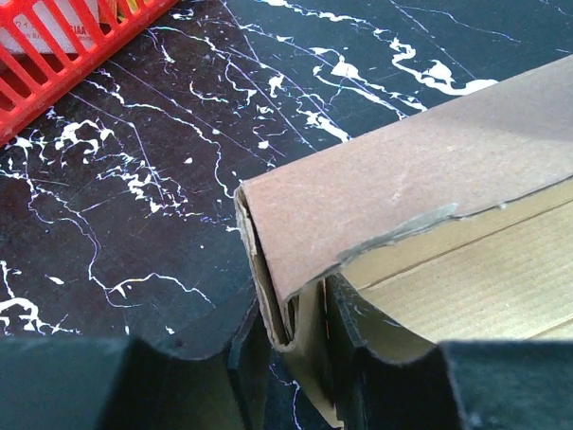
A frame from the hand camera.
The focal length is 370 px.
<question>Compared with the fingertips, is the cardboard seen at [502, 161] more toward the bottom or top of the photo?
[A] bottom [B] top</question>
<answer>B</answer>
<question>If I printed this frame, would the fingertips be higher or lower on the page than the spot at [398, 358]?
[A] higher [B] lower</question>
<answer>A</answer>
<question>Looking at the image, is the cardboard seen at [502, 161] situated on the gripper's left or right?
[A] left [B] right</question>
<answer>B</answer>
